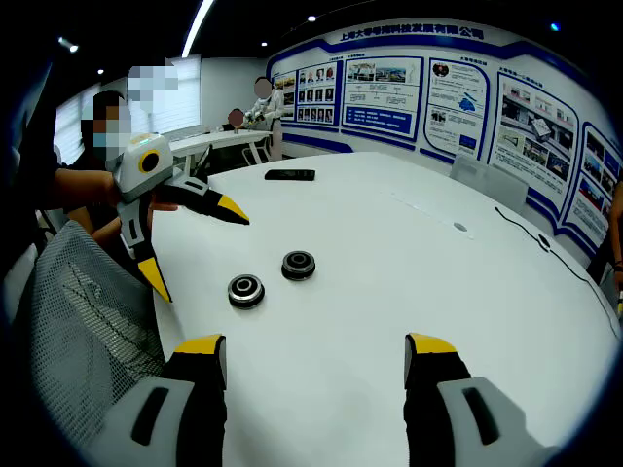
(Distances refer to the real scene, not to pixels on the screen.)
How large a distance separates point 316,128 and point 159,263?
3.145 meters

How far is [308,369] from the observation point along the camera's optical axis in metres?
0.165

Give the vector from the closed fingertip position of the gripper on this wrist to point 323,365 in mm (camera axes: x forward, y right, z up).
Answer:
(44, 4, -56)

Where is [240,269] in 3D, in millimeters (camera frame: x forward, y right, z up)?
(272, -104, -39)

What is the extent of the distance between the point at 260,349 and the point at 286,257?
0.127m

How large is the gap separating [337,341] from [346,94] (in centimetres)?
288.9

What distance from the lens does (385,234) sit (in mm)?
367

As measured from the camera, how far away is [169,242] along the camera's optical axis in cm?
30.7

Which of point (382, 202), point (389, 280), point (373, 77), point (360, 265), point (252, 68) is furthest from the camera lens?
point (252, 68)

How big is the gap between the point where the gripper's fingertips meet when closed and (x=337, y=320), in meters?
0.095

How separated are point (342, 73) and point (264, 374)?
3.070 metres

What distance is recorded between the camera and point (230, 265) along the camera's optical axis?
0.276 m

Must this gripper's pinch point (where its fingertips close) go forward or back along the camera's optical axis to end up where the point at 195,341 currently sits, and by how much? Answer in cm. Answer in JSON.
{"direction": "back", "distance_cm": 4.8}

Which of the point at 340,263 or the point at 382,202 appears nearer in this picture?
the point at 340,263

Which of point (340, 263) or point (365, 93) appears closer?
point (340, 263)

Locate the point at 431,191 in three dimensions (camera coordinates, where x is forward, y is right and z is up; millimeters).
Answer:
(617, 400, 172)

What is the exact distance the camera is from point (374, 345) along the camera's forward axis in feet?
0.615

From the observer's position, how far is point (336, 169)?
0.706 meters

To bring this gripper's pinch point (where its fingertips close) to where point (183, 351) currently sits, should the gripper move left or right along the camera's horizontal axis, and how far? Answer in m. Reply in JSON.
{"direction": "left", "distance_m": 0.063}

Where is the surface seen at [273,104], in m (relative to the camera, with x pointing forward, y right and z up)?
(1.974, -0.492, 1.580)

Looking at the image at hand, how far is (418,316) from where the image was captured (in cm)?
21.7

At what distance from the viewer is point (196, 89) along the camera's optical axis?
8.680 feet

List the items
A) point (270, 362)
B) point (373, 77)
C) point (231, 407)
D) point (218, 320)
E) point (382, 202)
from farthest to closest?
1. point (373, 77)
2. point (382, 202)
3. point (218, 320)
4. point (270, 362)
5. point (231, 407)

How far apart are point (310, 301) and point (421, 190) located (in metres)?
0.570

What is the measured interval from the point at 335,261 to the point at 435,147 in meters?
2.092

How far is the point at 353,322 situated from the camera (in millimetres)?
212

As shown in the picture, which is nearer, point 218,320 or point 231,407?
point 231,407
